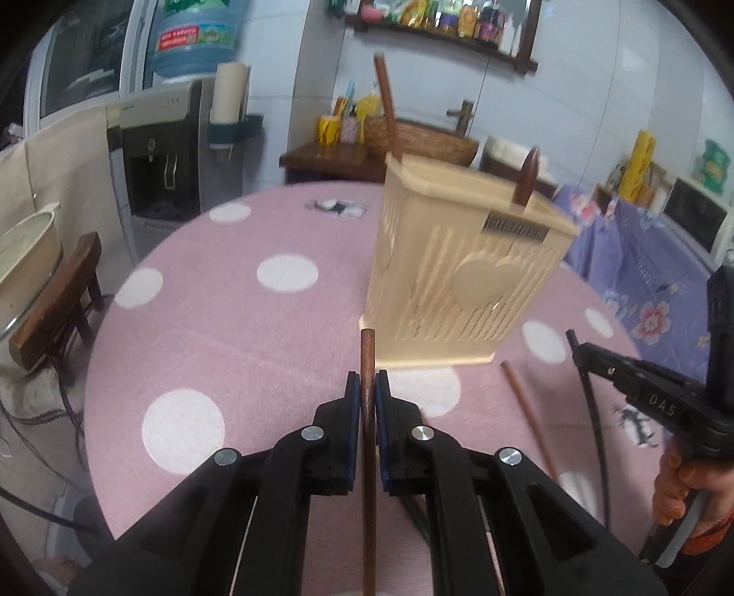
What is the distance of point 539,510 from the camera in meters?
0.045

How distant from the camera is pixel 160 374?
183 mm

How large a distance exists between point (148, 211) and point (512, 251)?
0.986 metres

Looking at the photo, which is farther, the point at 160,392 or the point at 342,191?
the point at 342,191

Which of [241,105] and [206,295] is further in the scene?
[241,105]

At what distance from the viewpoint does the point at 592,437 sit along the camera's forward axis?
201mm

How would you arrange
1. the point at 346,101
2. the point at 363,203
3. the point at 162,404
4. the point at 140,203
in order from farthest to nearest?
the point at 346,101 > the point at 140,203 > the point at 363,203 > the point at 162,404

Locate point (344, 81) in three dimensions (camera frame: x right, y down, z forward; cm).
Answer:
(-9.7, -93.2, 88.3)

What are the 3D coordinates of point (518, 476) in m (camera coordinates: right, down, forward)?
(0.037, 0.041, 0.052)

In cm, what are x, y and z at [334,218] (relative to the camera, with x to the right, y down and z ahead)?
(-5.3, -14.2, 43.0)

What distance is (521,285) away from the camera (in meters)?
0.188

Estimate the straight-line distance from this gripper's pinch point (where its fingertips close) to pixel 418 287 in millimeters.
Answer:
73

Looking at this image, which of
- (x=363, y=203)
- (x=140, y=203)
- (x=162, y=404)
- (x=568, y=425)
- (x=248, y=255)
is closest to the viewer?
(x=162, y=404)

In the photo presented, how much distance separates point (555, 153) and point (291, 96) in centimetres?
109.6

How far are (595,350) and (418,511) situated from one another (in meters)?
0.172

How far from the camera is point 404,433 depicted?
0.076 metres

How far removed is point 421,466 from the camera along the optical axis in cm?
6.5

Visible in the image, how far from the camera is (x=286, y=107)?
67.0 centimetres

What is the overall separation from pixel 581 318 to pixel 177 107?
3.114ft

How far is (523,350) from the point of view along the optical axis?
281mm

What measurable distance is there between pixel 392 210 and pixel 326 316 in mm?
135

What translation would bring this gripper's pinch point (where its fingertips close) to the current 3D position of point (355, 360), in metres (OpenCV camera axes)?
(-0.010, 0.010, 0.106)

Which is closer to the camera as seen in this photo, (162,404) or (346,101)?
(162,404)

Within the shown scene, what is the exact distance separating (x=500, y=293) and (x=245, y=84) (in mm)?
732

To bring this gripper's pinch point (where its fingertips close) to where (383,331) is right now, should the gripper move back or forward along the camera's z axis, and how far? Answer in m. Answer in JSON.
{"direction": "forward", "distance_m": 0.078}

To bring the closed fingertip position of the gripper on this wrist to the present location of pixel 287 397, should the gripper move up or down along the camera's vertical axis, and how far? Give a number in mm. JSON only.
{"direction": "down", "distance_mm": 33}

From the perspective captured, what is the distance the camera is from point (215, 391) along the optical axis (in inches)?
7.41
